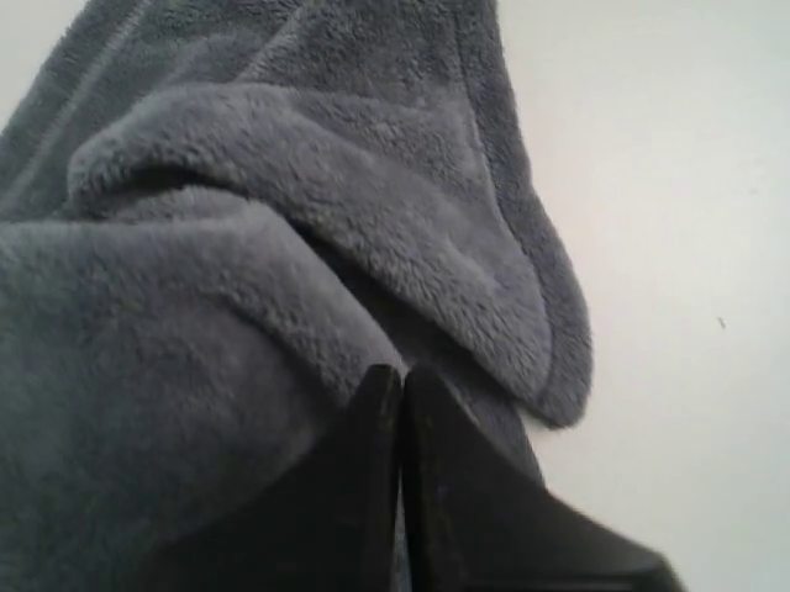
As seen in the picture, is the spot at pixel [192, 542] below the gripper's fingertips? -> Yes.
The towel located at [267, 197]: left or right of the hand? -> Left.
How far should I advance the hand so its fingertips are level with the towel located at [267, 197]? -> 7.5 centimeters.
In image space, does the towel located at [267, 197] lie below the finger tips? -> No.
